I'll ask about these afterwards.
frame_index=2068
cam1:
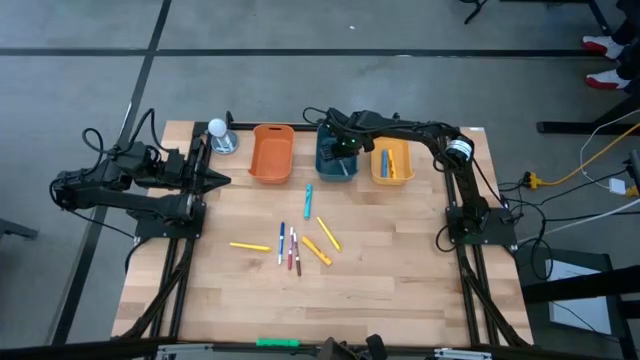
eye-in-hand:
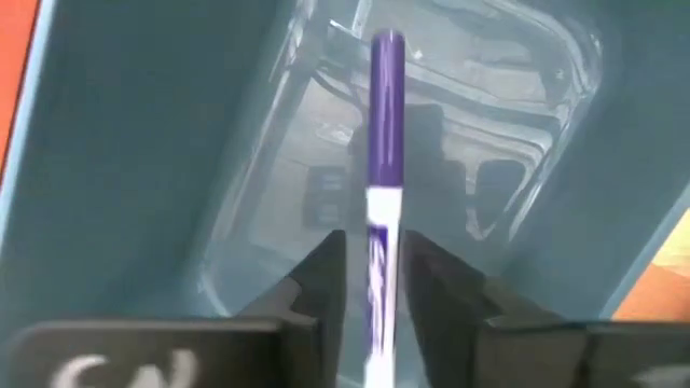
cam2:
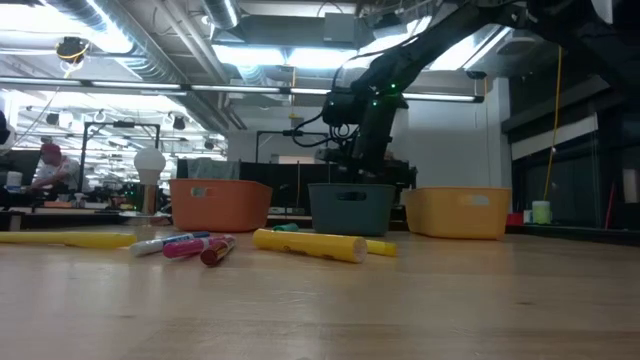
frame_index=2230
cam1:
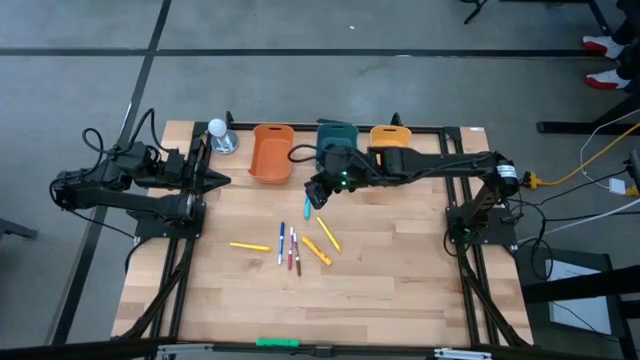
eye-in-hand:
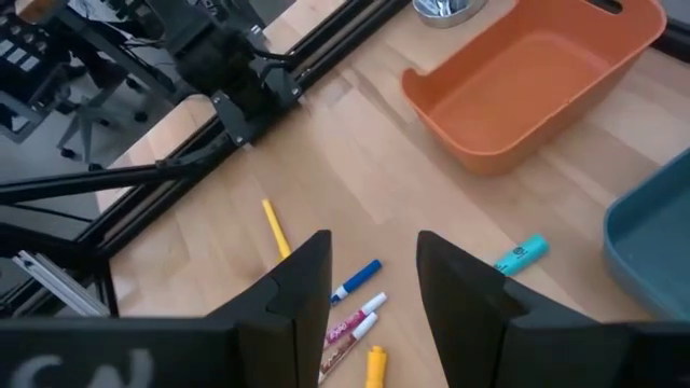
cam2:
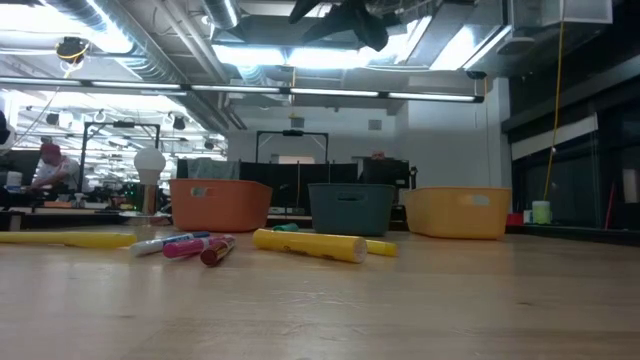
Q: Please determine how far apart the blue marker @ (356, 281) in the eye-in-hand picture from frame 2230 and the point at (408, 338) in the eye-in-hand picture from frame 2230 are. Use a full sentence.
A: distance from the blue marker @ (356, 281) in the eye-in-hand picture from frame 2230 to the point at (408, 338) in the eye-in-hand picture from frame 2230 is roughly 7.6 cm
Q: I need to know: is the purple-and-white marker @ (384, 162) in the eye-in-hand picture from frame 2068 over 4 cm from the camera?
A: yes
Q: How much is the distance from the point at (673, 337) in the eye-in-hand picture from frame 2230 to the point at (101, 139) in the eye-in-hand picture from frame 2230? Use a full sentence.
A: The segment joining the point at (673, 337) in the eye-in-hand picture from frame 2230 and the point at (101, 139) in the eye-in-hand picture from frame 2230 has a length of 273.7 cm.
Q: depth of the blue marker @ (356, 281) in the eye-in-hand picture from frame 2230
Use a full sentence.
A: The blue marker @ (356, 281) in the eye-in-hand picture from frame 2230 has a depth from the camera of 37.4 cm.
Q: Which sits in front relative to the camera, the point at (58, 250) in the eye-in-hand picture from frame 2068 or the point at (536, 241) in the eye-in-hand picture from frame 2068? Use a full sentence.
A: Between the point at (58, 250) in the eye-in-hand picture from frame 2068 and the point at (536, 241) in the eye-in-hand picture from frame 2068, the one more in the foreground is the point at (58, 250) in the eye-in-hand picture from frame 2068.
